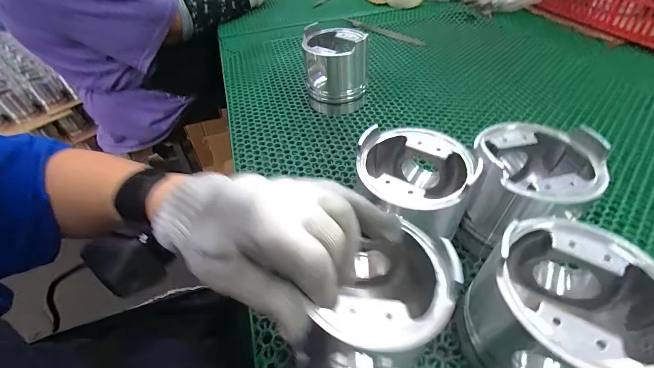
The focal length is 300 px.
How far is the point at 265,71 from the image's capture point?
61.6 centimetres

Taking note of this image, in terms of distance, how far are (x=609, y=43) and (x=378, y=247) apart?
67.0 centimetres

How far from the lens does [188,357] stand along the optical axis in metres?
0.363

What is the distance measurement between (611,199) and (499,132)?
0.587ft

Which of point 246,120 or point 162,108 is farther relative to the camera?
point 162,108

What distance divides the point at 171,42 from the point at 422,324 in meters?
0.828

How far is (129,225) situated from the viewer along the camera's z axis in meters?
0.225

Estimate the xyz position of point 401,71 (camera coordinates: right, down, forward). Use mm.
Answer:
(143, -216, 574)

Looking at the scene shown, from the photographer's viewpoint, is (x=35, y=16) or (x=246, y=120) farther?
(x=35, y=16)

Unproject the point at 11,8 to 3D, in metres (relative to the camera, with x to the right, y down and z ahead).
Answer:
(-0.659, -0.366, 0.627)

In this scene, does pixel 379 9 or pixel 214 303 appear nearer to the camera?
pixel 214 303

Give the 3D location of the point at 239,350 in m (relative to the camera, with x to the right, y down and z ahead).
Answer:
(-0.118, 0.223, 0.404)

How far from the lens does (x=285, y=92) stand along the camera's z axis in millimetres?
540

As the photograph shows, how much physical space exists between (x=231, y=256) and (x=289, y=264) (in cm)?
3.3

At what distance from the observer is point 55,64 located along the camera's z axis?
0.723 metres

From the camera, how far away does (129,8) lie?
63.5 cm

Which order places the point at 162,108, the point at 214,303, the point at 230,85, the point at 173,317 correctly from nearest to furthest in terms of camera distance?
the point at 173,317, the point at 214,303, the point at 230,85, the point at 162,108

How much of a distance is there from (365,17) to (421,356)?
0.788 meters

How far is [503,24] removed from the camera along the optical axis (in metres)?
0.673

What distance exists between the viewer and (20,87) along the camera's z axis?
1.060 metres

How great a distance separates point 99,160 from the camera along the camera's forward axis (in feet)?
0.870

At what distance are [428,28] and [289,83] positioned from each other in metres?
0.381

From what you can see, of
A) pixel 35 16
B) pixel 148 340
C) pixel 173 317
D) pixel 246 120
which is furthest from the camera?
pixel 35 16
